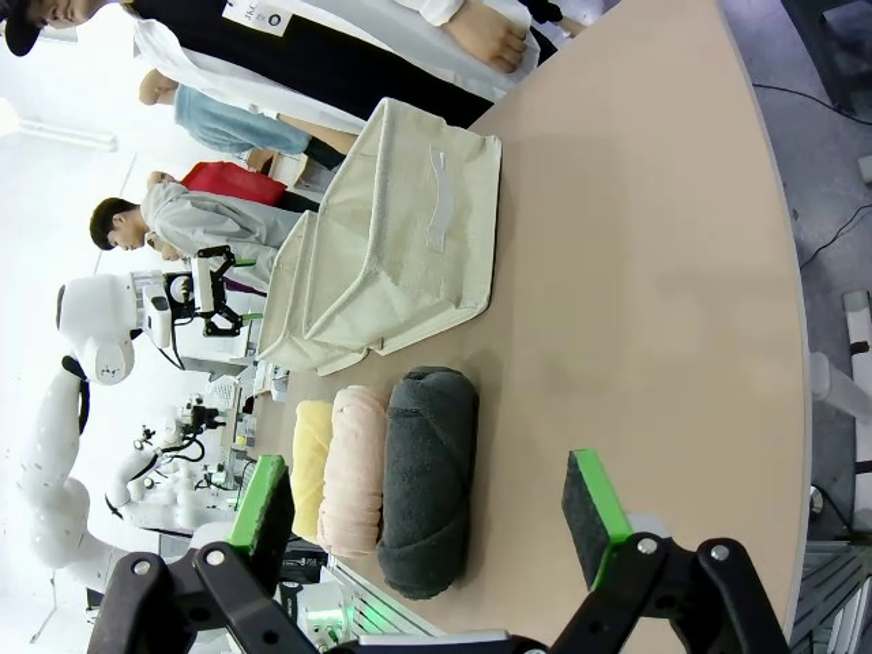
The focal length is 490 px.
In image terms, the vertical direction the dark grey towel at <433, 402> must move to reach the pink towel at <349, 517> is down.
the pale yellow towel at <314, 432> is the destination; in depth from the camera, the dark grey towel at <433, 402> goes farther
